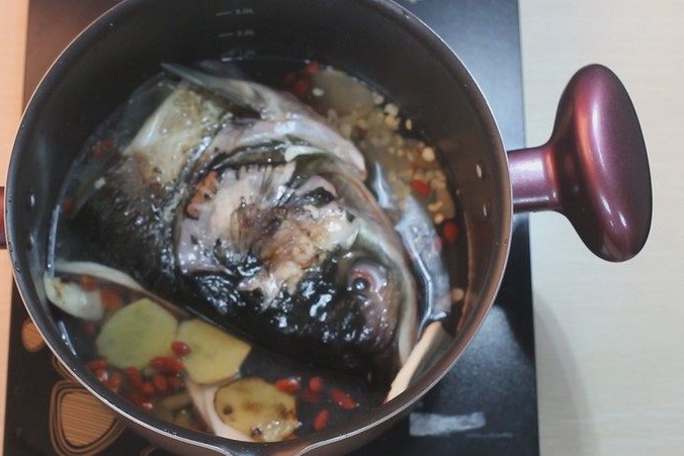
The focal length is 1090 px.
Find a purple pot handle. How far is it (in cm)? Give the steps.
Location: (592, 168)
Edge pixels: (580, 71), (602, 257)
Apparent size = √((602 − 580)² + (257 − 71)²) = 187 px
True size ≈ 8.6 cm
Depth = focal length × true size ÷ apparent size = 1090 × 8.6 ÷ 187 = 50.1 cm
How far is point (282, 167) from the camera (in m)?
0.59
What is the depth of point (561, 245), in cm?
62.5
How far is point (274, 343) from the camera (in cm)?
57.4
